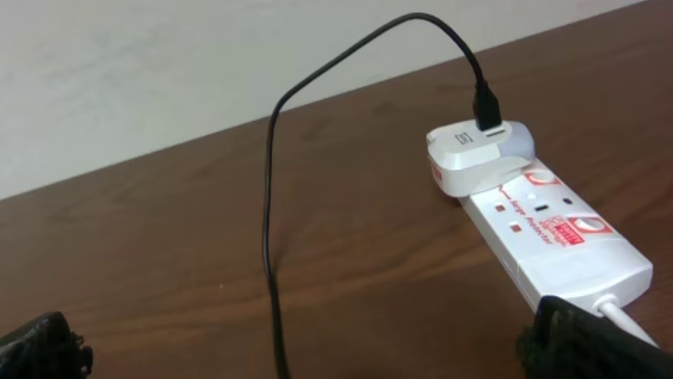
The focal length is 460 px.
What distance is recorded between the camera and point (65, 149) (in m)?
0.586

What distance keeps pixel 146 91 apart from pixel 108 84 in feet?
0.157

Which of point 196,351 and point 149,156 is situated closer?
point 196,351

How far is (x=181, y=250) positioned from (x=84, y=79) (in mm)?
295

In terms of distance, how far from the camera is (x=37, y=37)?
1.661ft

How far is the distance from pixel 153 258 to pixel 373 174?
218 mm

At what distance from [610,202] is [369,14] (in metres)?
0.341

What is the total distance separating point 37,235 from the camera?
50.2cm

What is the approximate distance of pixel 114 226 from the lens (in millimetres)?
471

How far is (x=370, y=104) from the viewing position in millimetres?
548

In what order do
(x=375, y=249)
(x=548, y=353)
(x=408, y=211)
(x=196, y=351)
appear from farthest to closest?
1. (x=408, y=211)
2. (x=375, y=249)
3. (x=196, y=351)
4. (x=548, y=353)

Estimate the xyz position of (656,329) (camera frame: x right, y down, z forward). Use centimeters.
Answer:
(16.4, 7.2, 25.2)

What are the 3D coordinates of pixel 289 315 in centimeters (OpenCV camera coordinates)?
(-3.3, 8.7, 31.6)

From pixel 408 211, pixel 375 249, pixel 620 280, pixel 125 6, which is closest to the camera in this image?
pixel 620 280

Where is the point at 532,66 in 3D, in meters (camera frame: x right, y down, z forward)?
(0.215, -0.136, 0.523)

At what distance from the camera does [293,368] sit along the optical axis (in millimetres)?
280

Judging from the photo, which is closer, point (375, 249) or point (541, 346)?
point (541, 346)

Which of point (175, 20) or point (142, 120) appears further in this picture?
point (142, 120)

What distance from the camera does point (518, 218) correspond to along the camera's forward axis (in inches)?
12.07

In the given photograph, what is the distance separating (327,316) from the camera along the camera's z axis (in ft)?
1.009

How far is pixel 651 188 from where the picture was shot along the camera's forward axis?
33.3cm

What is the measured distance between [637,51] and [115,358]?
0.565 m

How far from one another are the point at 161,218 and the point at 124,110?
198mm
